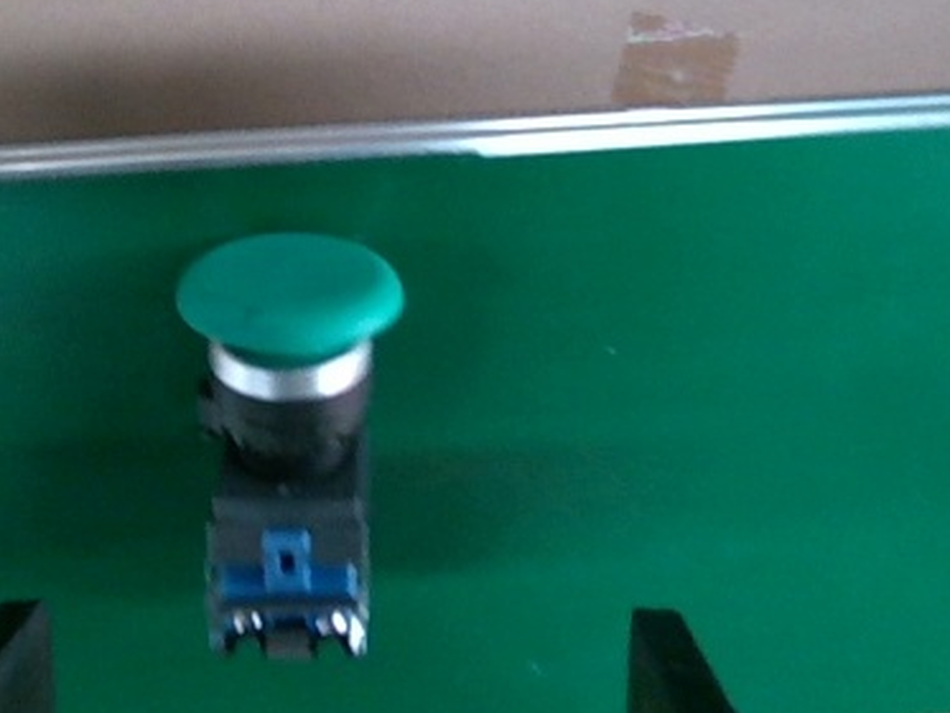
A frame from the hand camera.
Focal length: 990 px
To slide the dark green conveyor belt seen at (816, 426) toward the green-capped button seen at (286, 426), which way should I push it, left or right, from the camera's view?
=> Left.
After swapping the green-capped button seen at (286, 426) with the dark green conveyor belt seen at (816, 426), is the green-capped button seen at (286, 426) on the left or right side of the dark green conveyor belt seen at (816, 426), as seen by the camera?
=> Right.
